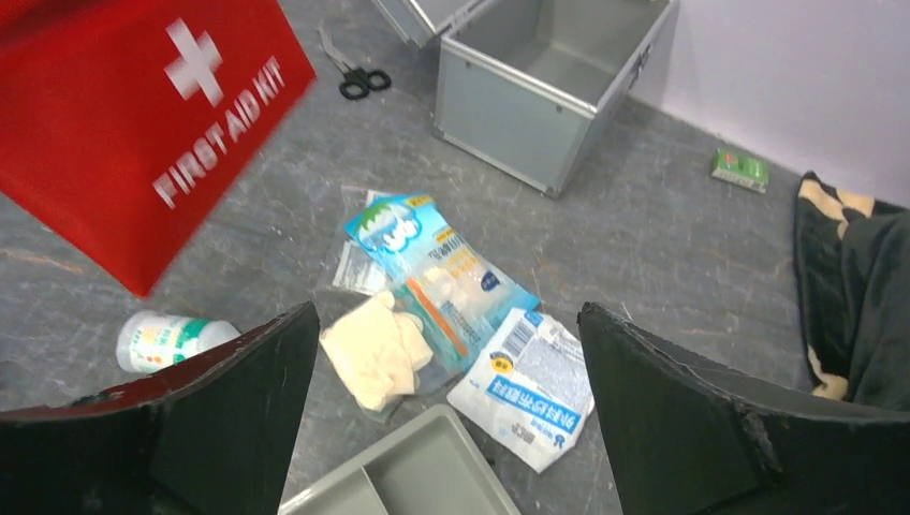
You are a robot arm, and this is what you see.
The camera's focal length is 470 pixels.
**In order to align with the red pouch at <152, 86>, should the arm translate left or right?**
Left.

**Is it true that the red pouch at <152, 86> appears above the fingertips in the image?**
Yes.

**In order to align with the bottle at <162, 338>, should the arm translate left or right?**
Left.

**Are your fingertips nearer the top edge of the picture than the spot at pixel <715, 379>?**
Yes.

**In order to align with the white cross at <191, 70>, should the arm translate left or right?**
Left.

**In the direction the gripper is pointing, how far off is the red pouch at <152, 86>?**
103 mm.

